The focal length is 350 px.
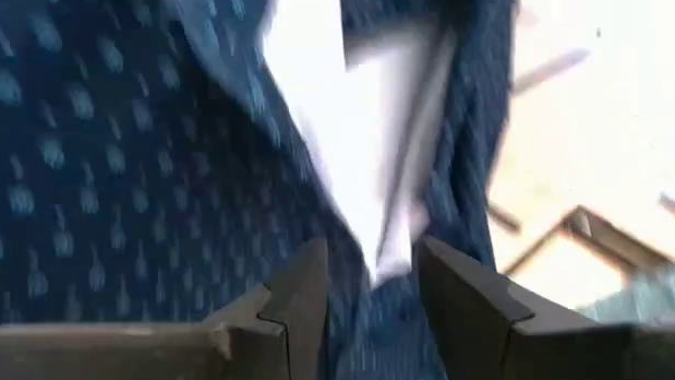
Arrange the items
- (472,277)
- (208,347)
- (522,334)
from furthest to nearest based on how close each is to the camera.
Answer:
(472,277), (522,334), (208,347)

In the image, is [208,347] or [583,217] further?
[583,217]

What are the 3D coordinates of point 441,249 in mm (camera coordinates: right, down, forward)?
(27, 16, 92)

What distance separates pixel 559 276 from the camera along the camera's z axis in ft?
1.863

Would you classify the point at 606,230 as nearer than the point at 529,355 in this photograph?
No

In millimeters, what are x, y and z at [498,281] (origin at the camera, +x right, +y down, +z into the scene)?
(34, 19, 74)

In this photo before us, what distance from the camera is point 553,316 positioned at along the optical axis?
0.059 m

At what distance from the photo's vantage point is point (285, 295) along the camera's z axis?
6.7 centimetres

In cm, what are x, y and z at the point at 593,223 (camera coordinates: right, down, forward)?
(47.7, 6.2, 64.1)

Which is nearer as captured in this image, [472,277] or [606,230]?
[472,277]

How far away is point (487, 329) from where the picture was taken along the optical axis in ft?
0.211

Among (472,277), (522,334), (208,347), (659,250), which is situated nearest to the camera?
(208,347)

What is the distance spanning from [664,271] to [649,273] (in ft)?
0.064

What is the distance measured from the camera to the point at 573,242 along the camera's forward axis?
0.618 meters

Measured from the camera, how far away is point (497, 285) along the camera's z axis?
0.071 m

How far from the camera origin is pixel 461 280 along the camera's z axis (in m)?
0.074

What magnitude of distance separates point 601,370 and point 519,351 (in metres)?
0.016

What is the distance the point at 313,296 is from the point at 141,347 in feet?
0.149

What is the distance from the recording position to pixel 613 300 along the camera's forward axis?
51.4 centimetres

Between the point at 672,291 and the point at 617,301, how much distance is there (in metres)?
0.086

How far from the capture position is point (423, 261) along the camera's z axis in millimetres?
98

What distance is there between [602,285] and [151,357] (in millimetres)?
700

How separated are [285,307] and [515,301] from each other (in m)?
0.042
